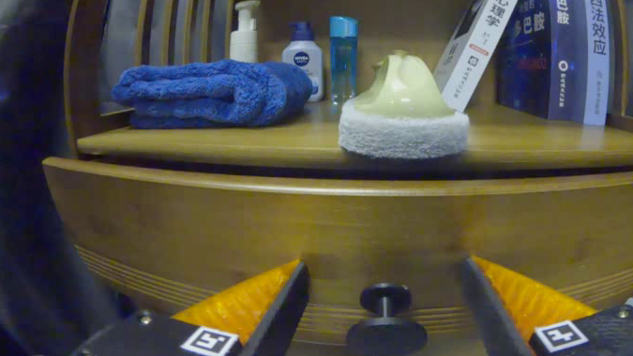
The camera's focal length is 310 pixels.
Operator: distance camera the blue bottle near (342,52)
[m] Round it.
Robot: 0.39 meters from the camera.
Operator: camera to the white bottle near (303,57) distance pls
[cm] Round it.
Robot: The depth is 42 centimeters.
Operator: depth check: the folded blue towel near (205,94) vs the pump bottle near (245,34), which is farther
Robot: Probably the pump bottle.
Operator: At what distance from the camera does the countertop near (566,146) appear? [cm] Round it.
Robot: Its depth is about 15 centimeters.
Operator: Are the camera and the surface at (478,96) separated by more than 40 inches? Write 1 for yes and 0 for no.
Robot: 0
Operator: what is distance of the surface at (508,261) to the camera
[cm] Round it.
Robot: Close to 13 centimeters.
